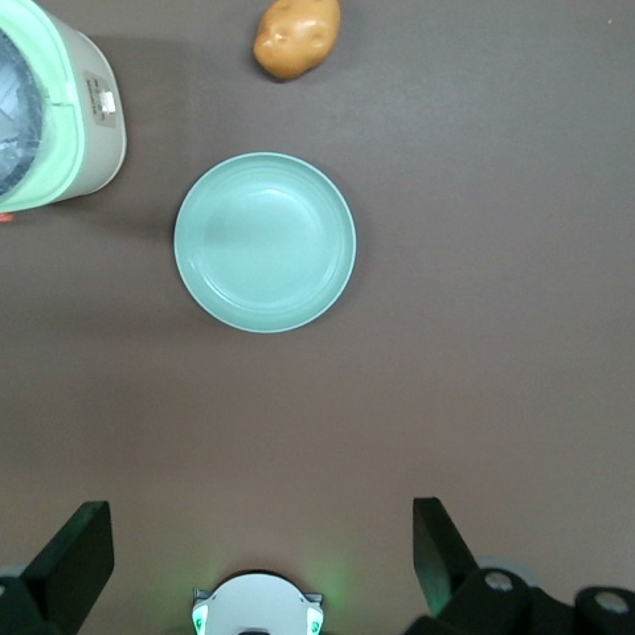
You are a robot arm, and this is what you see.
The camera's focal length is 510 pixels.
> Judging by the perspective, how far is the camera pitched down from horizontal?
73 degrees
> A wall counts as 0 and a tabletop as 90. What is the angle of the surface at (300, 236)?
88 degrees
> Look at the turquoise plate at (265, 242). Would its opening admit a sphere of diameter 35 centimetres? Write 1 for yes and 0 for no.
0
